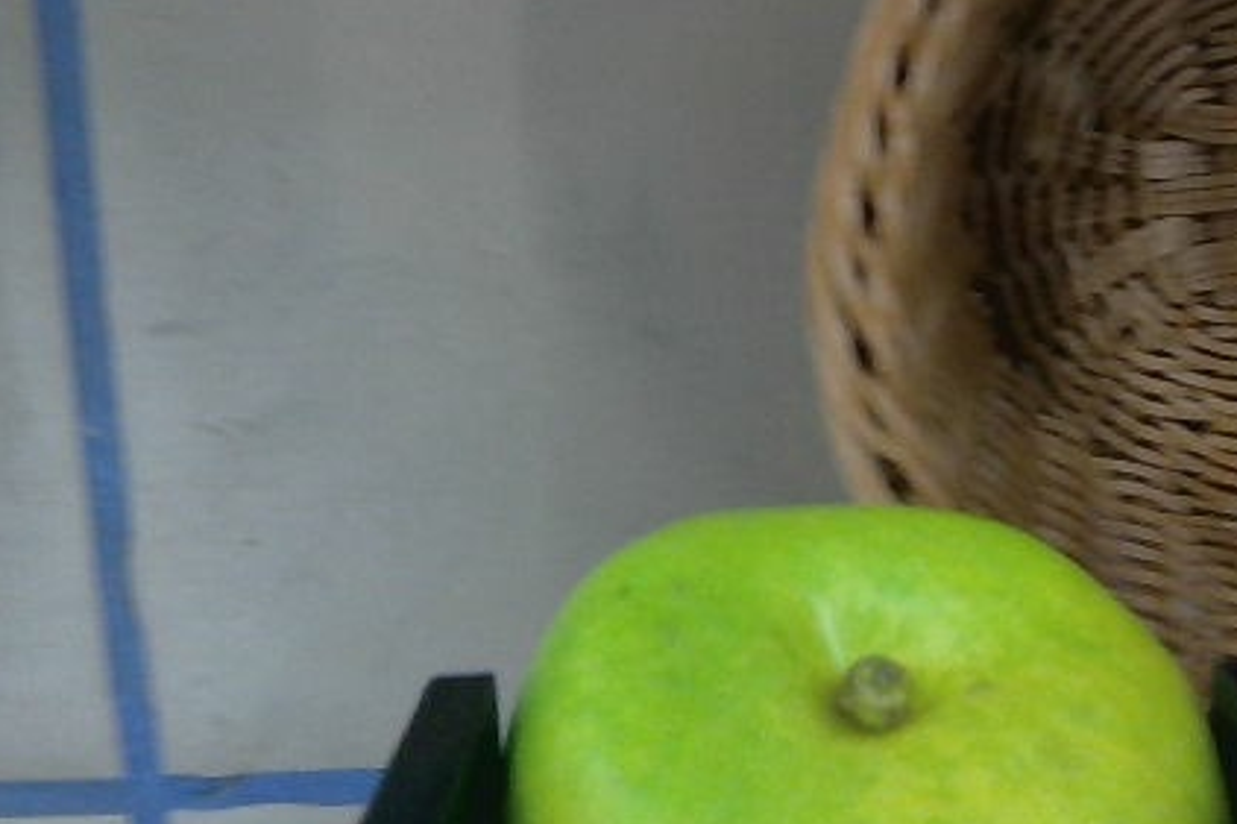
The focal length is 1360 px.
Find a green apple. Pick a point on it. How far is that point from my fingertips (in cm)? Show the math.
Where the fingertips would meet: at (847, 717), depth ≈ 16.0 cm
Green apple: at (831, 716), depth ≈ 13.2 cm
Ahead = object depth − fingertip depth = 13.2 − 16.0 = -2.8 cm
Right of the fingertips ≈ -0.4 cm
Down from the fingertips ≈ -1.0 cm
Total distance = √(ahead² + right² + down²) = √((-2.8)² + (-0.4)² + (-1.0)²) = 3.0 cm
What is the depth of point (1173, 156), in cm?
29.9
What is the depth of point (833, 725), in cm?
13.1
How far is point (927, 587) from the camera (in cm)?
14.7
